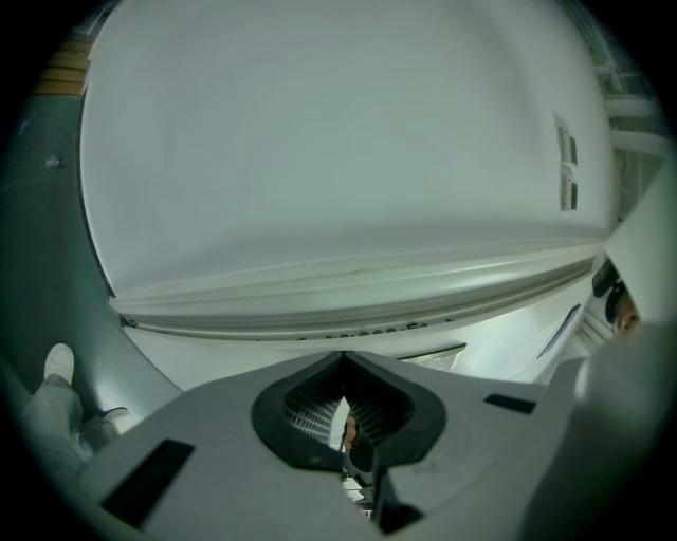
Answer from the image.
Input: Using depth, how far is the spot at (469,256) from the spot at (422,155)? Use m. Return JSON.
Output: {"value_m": 0.168}
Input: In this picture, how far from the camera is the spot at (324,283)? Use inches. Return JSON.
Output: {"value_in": 9.0}
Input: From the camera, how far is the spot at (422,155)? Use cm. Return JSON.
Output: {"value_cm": 17.4}
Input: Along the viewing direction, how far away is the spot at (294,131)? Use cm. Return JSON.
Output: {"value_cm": 16.1}
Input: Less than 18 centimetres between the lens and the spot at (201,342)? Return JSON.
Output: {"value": false}
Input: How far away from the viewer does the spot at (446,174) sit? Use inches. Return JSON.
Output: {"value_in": 7.2}
